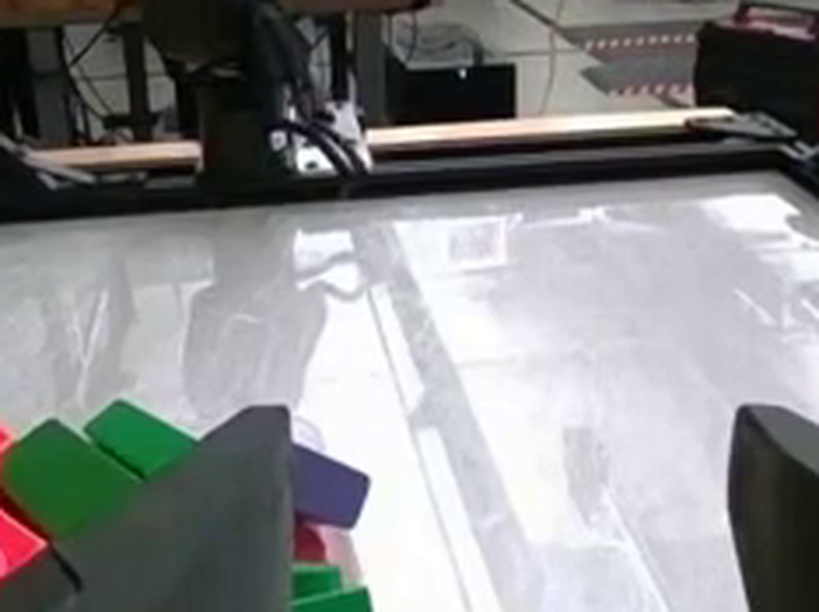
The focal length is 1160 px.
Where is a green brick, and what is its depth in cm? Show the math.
Location: (64, 480)
Opposite edges: (22, 513), (100, 449)
Span in the image = √((100 - 22)² + (513 - 449)²) = 101 px
Actual span ≈ 2.2 cm
Distance from the camera = focal length × actual span / span in the image = 1160 × 2.2 / 101 = 25.3 cm
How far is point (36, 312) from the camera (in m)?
0.612
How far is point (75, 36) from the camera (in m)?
2.289
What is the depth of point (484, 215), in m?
0.734
